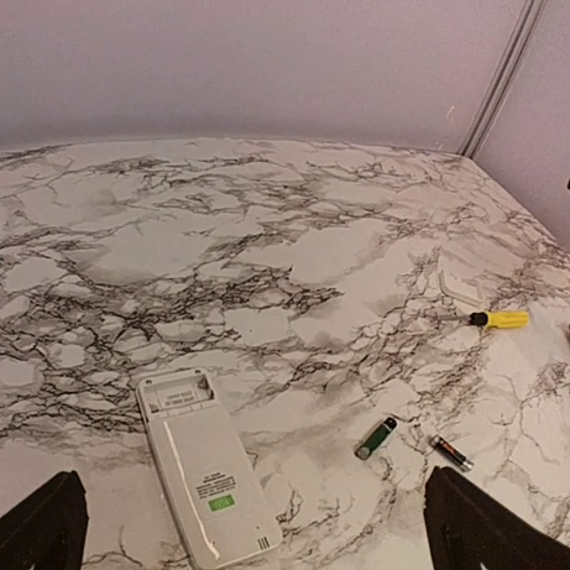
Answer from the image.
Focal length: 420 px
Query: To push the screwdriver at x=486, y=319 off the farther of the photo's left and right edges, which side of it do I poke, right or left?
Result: right
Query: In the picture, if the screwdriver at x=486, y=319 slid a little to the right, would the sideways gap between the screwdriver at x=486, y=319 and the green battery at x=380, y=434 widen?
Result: yes
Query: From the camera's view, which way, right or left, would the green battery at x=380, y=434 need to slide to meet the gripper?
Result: left
